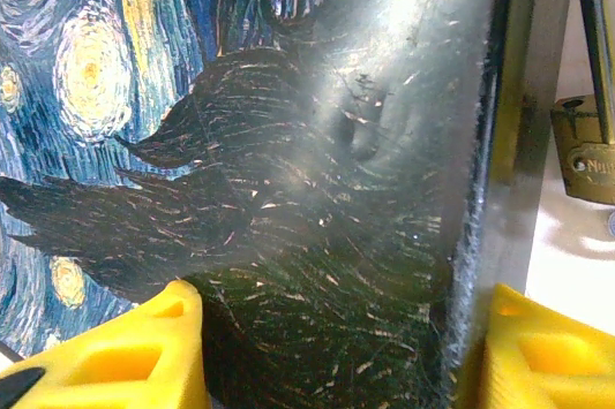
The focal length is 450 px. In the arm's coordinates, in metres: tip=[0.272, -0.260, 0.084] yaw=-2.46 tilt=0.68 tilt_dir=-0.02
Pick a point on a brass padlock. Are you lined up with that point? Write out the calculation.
Brass padlock: at (601, 126)
Where the gripper would land, going straight down: (344, 314)
Error right in the image ≈ 0.044 m
Error up in the image ≈ 0.038 m
Image right, in the arm's axes = (cos(yaw), sin(yaw)) = (cos(-2.46), sin(-2.46)) = (-0.777, -0.630)
Image up, in the arm's axes = (-sin(yaw), cos(yaw)) = (0.630, -0.777)
Move = error right * image right + error up * image up = 0.044 * (-0.777, -0.630) + 0.038 * (0.630, -0.777) = (-0.010, -0.057) m
New position = tip + move = (0.272, -0.260) + (-0.010, -0.057) = (0.262, -0.317) m
Distance to move = sqrt((-0.010)^2 + (-0.057)^2) = 0.058 m
Lined up (within 0.02 m)? 0.058 >= 0.02, so no
